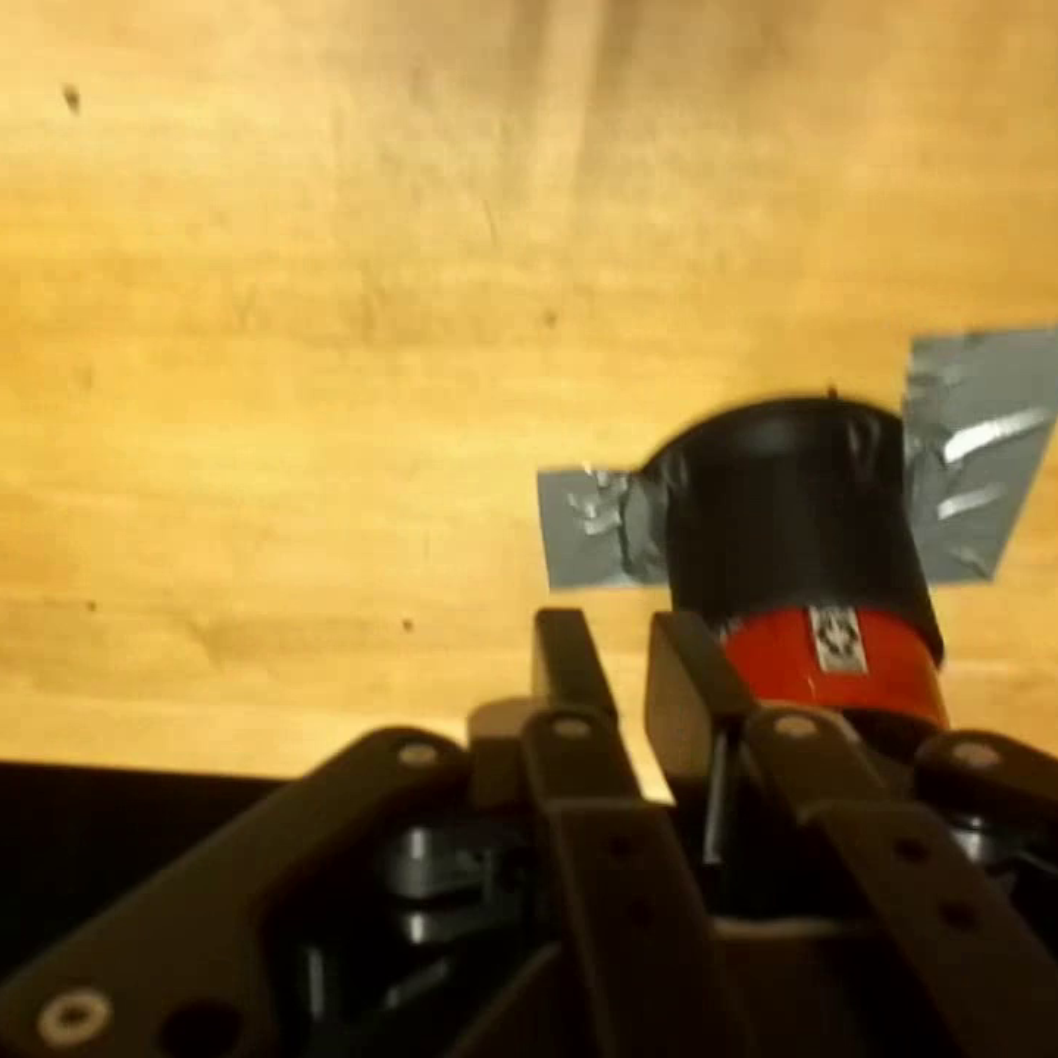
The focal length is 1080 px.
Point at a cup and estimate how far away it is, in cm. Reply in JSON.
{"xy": [803, 531], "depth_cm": 33.0}
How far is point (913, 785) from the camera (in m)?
0.122
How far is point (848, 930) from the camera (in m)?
0.096
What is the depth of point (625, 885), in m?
0.093
